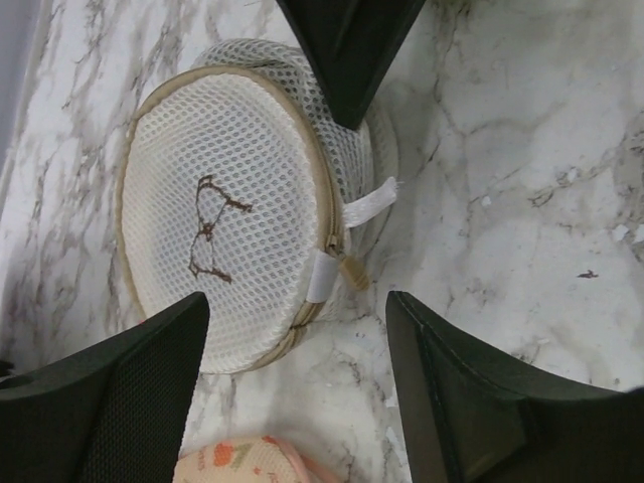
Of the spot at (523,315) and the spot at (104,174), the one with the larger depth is the spot at (104,174).
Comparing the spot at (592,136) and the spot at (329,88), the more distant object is the spot at (592,136).
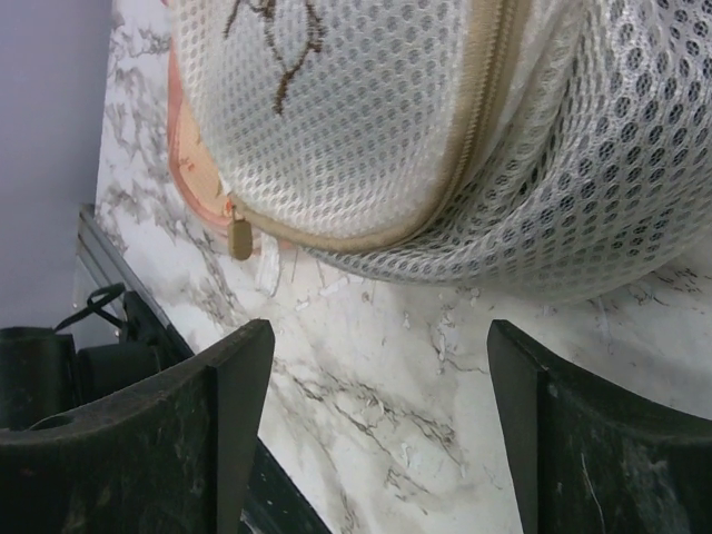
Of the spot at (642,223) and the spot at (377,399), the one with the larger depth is the spot at (377,399).
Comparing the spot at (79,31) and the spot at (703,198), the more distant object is the spot at (79,31).
